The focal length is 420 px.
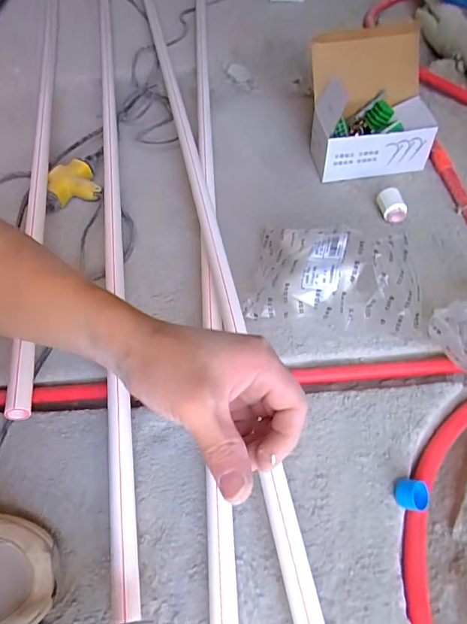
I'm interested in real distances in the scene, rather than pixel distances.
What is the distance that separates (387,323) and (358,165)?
333 mm

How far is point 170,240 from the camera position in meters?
0.695

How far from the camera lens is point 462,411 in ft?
1.642

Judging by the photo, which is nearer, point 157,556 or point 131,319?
point 131,319

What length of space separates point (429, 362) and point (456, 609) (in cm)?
25.8

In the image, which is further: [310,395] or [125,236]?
[125,236]

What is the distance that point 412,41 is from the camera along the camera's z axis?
697mm

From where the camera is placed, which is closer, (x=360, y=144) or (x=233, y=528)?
(x=233, y=528)

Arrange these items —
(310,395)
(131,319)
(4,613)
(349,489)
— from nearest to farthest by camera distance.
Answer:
(131,319), (4,613), (349,489), (310,395)

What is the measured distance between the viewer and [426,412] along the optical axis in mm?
487

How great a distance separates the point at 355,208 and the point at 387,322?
270mm

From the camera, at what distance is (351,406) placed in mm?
493

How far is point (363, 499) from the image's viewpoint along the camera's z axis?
43.5cm

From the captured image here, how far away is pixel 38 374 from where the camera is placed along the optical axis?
0.545 meters

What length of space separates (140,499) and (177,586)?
8.9 cm

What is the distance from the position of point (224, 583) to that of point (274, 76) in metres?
0.980

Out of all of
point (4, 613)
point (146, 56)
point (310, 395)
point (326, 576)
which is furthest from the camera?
point (146, 56)

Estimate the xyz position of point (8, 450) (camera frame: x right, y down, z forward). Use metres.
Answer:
(-0.257, 0.158, 0.485)

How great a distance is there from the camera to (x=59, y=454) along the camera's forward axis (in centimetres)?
48.2

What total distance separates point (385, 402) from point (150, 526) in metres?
0.291

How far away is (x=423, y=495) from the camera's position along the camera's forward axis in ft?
1.392

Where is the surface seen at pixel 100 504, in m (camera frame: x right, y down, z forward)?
(-0.140, 0.201, 0.445)

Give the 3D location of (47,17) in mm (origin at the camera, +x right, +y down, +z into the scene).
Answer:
(-464, -734, 1060)
